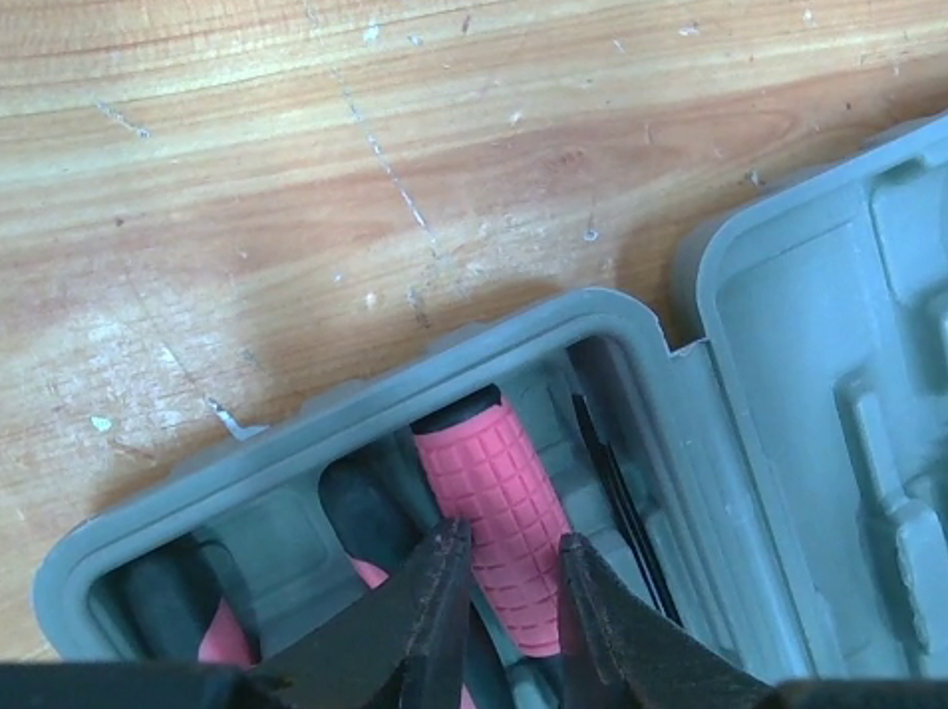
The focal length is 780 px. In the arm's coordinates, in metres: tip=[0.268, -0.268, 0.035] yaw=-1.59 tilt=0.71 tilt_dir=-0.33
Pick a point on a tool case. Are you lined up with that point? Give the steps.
Tool case: pixel (881, 461)
Spot straight below the gripper: (511, 546)
Offset right in the image ≈ 0.095 m
Offset up in the image ≈ 0.010 m
Image right, in the arm's axes = (cos(yaw), sin(yaw)) = (cos(-1.59), sin(-1.59)) = (-0.019, -1.000)
Image up, in the arm's axes = (-sin(yaw), cos(yaw)) = (1.000, -0.019)
Move = offset right × image right + offset up × image up = 0.095 × (-0.019, -1.000) + 0.010 × (1.000, -0.019) = (0.008, -0.095) m
Target = tip + move = (0.268, -0.268) + (0.008, -0.095) = (0.276, -0.363) m
Distance to move = √(0.008² + (-0.095)²) = 0.095 m
Lined up (within 0.02 m)? 0.095 ≥ 0.02, so no
